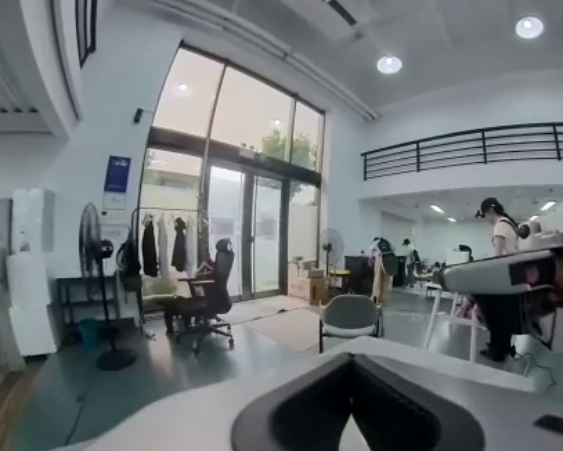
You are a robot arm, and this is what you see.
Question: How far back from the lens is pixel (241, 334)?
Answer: 236 centimeters.

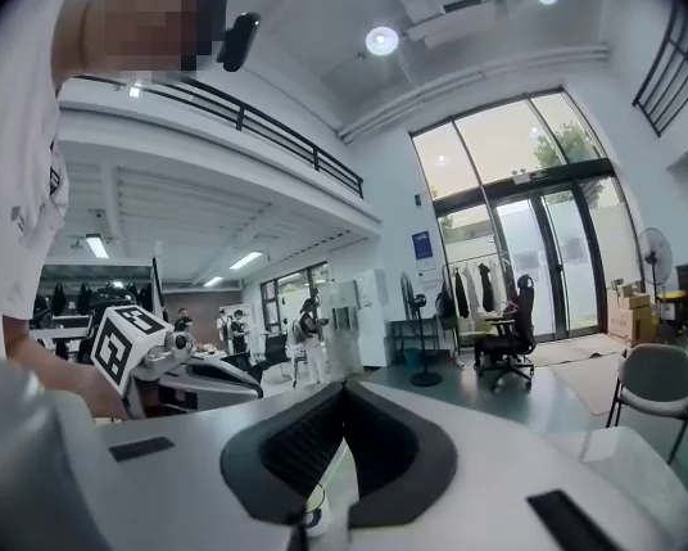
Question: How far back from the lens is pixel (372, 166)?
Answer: 367 centimeters.

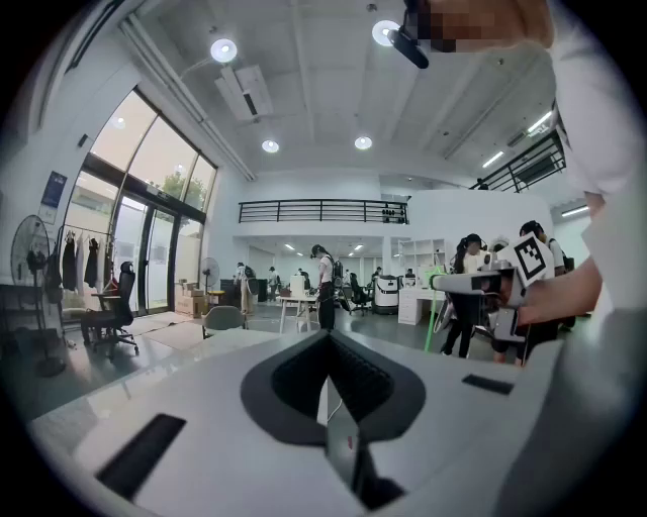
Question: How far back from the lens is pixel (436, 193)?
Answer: 325 centimeters.

